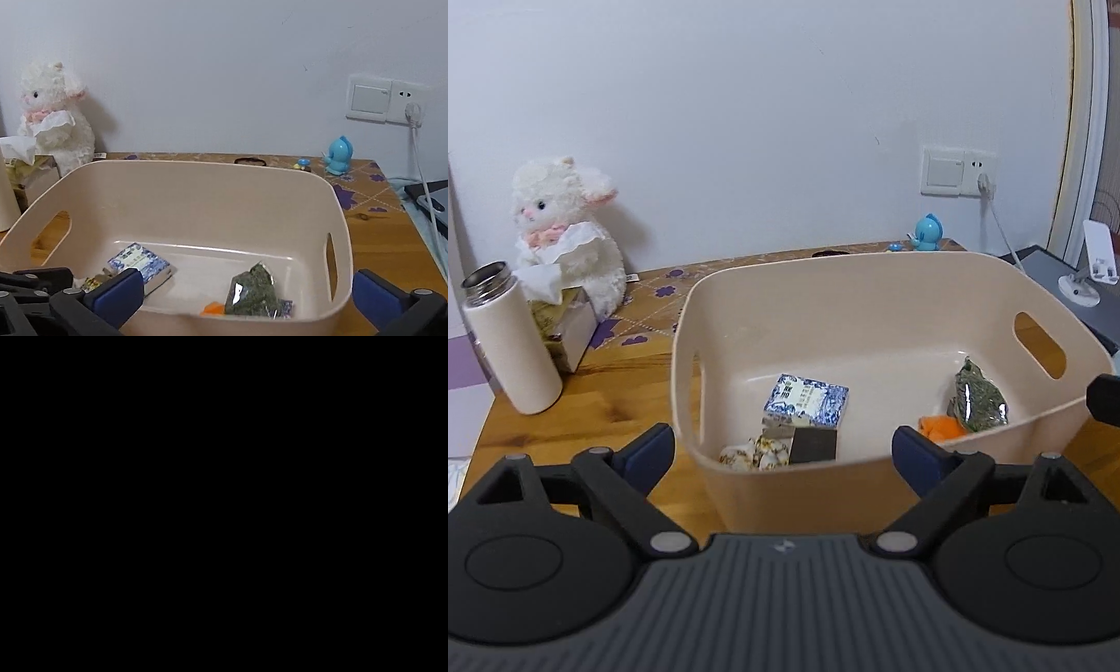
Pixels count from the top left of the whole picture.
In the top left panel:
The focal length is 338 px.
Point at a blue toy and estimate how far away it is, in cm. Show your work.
Pixel: (340, 156)
Edges: (329, 147), (349, 167)
Apparent size = sqrt((349 - 329)**2 + (167 - 147)**2) = 28 px
Physical size ~ 5.4 cm
Distance = focal length * physical size / apparent size = 338 * 5.4 / 28 = 65.2 cm
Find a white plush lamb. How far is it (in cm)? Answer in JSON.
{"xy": [53, 122], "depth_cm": 51.8}
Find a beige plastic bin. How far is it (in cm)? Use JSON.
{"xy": [183, 189], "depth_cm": 38.9}
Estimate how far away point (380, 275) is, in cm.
39.5
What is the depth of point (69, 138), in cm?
56.2
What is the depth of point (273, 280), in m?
0.382
